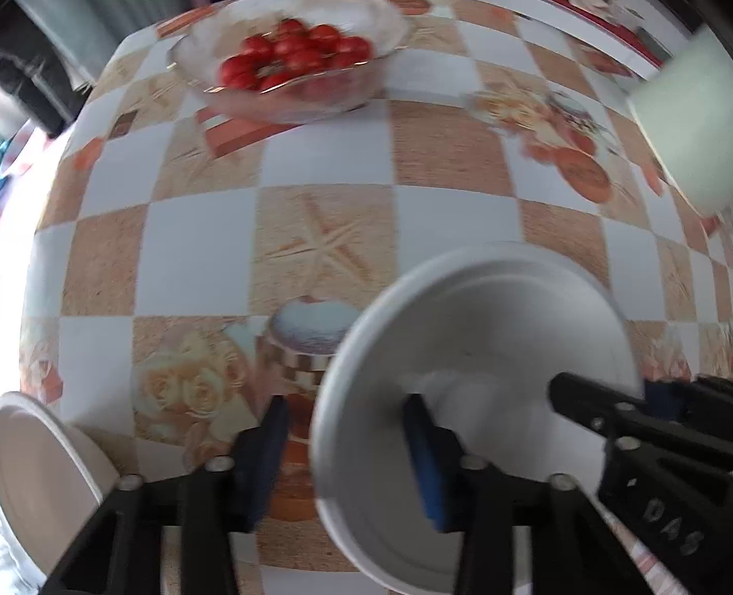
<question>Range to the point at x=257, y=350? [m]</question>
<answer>About 0.132 m</answer>
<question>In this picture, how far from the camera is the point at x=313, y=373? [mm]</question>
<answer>About 131 mm</answer>
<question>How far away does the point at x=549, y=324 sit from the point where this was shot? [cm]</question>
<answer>About 11.3 cm</answer>
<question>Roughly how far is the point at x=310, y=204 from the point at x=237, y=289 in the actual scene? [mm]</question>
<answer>About 53 mm</answer>
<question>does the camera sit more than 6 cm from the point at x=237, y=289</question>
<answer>Yes</answer>
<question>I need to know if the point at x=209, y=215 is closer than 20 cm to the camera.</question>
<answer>Yes</answer>
